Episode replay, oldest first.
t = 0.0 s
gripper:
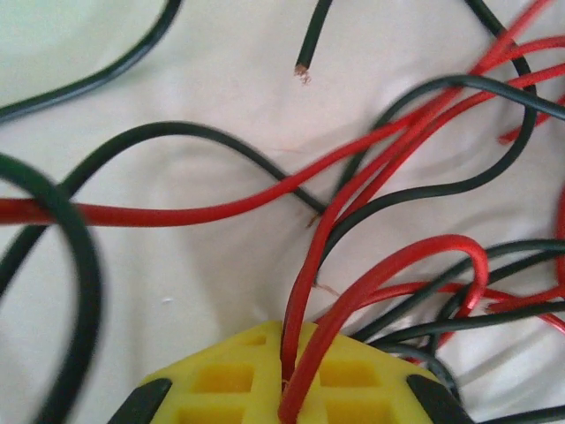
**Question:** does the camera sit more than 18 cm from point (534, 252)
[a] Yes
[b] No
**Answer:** b

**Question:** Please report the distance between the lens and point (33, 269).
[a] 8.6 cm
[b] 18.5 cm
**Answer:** a

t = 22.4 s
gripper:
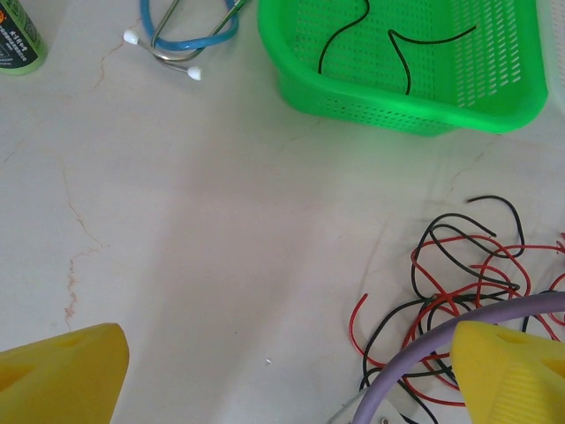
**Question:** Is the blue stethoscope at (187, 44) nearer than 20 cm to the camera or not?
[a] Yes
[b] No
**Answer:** b

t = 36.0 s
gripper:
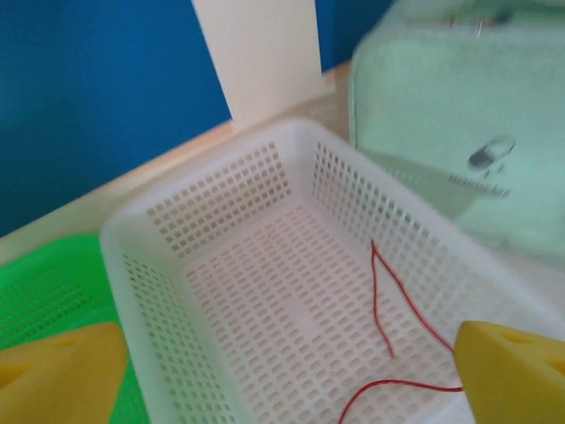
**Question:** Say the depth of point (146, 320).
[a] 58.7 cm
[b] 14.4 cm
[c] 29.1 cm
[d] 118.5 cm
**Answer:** c

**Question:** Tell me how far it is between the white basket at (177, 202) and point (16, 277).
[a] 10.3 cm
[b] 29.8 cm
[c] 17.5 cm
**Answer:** c

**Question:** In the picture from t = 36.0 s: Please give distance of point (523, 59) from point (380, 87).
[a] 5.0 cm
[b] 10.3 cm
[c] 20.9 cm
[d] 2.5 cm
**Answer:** b

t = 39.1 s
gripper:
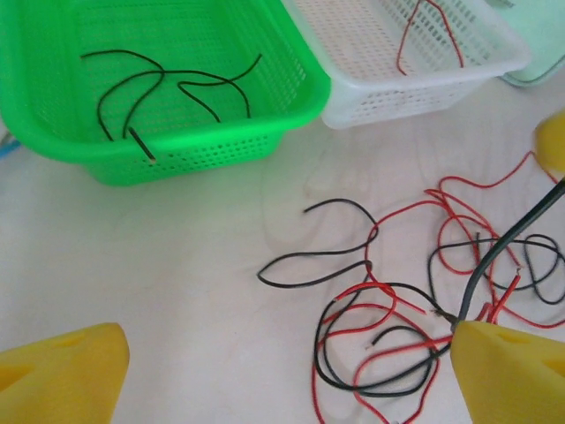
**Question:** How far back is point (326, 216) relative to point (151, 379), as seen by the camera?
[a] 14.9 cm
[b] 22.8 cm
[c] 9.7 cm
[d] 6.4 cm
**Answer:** c

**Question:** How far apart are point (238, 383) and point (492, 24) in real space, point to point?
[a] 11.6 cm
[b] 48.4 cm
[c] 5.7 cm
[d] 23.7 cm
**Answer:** b

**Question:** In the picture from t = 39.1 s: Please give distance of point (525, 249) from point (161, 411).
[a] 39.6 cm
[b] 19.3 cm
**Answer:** a

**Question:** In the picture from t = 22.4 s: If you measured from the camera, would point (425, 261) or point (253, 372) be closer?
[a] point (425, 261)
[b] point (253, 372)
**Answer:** b

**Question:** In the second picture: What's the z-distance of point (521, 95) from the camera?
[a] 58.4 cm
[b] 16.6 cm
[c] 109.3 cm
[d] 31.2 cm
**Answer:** d

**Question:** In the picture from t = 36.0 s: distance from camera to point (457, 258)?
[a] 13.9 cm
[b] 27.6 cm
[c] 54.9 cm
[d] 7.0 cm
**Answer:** b

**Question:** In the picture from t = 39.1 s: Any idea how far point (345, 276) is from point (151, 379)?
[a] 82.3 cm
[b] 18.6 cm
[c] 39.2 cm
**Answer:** b

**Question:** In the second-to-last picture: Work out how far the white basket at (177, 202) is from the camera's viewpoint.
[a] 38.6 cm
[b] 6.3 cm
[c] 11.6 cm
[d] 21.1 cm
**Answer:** a

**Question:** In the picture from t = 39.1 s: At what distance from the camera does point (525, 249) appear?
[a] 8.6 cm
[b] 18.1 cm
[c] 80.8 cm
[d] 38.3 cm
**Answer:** d

